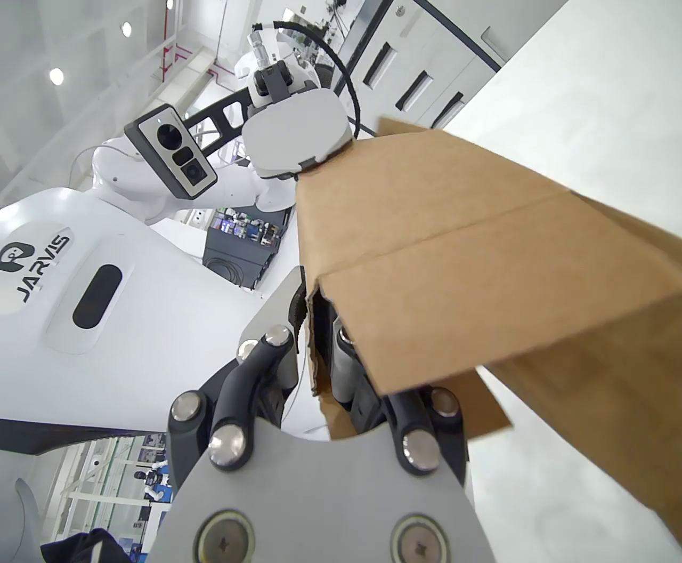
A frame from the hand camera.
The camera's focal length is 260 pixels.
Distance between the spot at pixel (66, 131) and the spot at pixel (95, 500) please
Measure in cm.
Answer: ~515.0cm
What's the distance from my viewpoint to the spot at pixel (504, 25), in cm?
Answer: Close to 56.2cm.
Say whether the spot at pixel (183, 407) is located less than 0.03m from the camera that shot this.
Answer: No.
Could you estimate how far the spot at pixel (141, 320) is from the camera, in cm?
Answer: Looks like 28.0cm.
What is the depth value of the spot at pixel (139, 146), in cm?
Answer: It's roughly 19.0cm from the lens.
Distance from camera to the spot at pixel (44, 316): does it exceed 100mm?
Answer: Yes.
